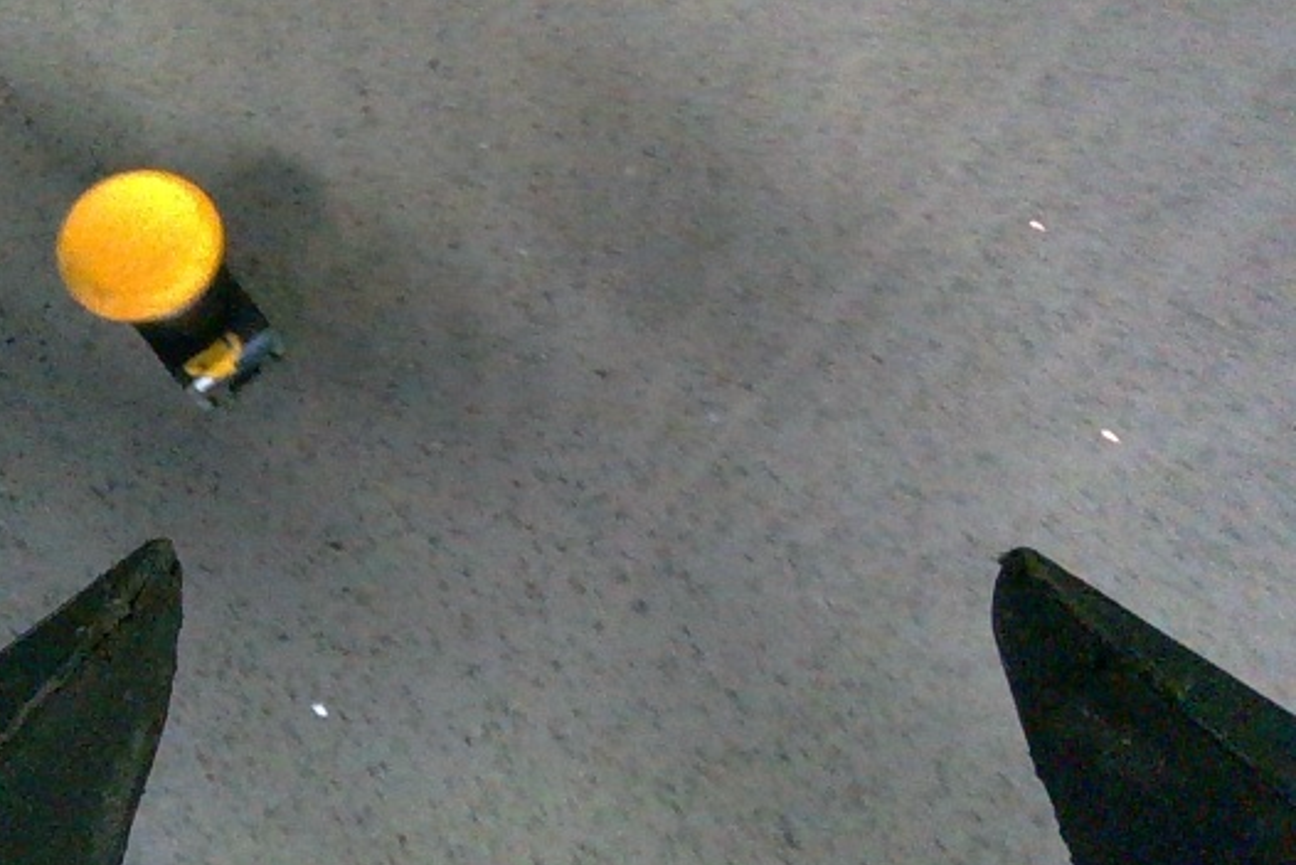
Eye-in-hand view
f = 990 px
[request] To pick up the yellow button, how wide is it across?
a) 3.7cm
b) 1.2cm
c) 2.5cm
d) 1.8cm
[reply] a
